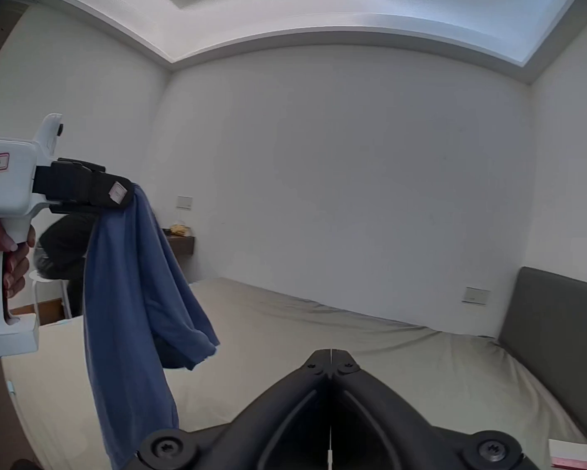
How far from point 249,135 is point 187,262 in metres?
1.097

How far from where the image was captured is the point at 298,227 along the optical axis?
1.487 m

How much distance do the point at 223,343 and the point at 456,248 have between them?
1314mm

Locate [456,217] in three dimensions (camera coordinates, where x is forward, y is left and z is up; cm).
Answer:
(115.3, -93.8, 12.0)

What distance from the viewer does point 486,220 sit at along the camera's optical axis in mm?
1081

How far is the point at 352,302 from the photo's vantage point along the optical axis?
4.495 ft

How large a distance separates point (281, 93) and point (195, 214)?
3.643 feet

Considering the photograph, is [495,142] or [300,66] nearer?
[495,142]

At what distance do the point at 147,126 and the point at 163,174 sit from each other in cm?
63.6

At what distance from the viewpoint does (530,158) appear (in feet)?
3.090

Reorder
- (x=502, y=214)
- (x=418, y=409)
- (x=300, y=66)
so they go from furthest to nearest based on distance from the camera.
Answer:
1. (x=300, y=66)
2. (x=502, y=214)
3. (x=418, y=409)

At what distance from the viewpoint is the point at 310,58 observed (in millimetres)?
1461

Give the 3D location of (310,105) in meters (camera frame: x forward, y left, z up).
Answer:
(1.459, -0.086, 0.877)

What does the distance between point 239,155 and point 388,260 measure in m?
1.239

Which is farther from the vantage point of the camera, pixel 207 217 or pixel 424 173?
pixel 207 217

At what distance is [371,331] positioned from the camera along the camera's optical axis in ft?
3.653

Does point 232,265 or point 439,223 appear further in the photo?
point 232,265

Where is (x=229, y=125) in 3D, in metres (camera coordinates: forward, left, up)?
(1.678, 0.514, 0.839)

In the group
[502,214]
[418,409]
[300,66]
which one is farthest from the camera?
[300,66]

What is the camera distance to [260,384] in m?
0.635

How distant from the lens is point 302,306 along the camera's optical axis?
4.418 ft

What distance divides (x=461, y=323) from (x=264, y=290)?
4.235 feet

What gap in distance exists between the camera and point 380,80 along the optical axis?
4.251 ft
